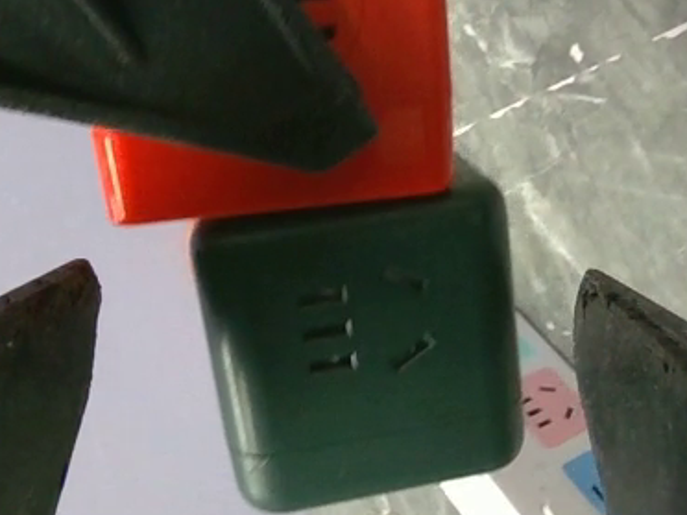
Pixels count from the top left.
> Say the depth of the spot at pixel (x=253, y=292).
I'd estimate 5.3 inches.
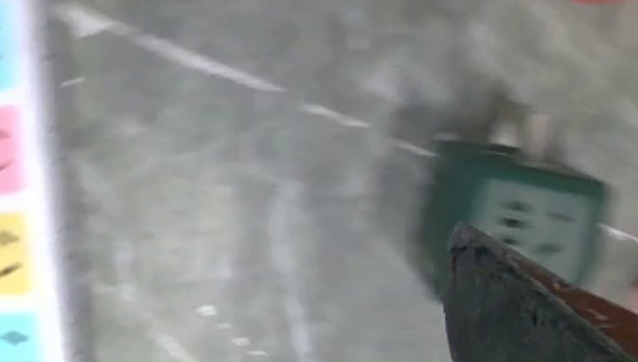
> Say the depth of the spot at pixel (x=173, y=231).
I'd estimate 13.4 inches.
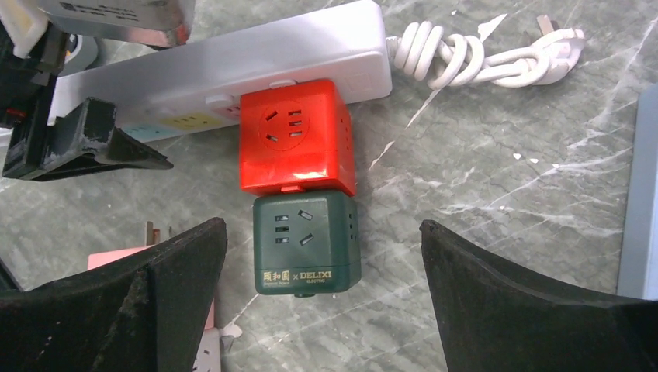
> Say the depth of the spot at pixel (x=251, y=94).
I'd estimate 7.7 inches.
